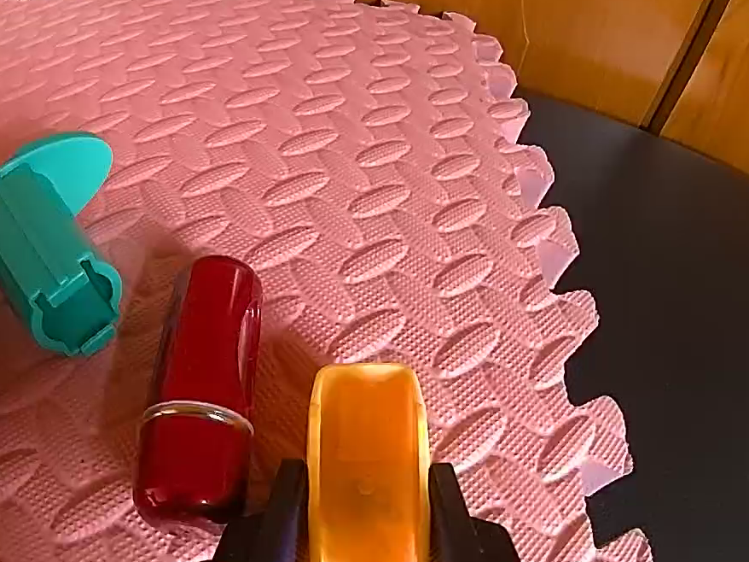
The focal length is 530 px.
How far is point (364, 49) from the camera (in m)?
0.272
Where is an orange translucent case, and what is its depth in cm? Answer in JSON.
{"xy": [368, 494], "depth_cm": 10.7}
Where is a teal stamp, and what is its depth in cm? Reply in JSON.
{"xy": [35, 246], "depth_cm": 11.5}
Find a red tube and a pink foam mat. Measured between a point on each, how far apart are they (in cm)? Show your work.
Red tube: at (206, 391), depth ≈ 11.4 cm
Pink foam mat: at (291, 152), depth ≈ 20.6 cm
Difference in the image plane ≈ 8.8 cm
Depth difference = 20.6 − 11.4 = 9.2 cm
Straight-line distance = √(difference in the image plane² + depth difference²) = √(8.8² + 9.2²) = 12.7 cm
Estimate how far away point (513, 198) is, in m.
0.214
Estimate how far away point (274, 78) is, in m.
0.239
